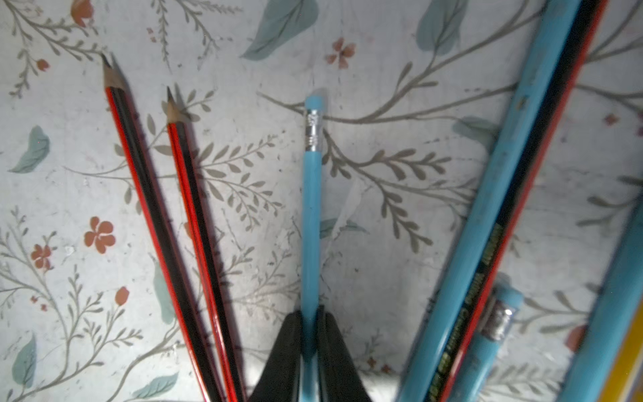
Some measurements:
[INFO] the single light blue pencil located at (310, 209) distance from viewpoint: 0.09 m
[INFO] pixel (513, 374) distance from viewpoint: 0.09 m
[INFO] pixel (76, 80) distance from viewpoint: 0.10 m
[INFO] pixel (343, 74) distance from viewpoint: 0.09 m
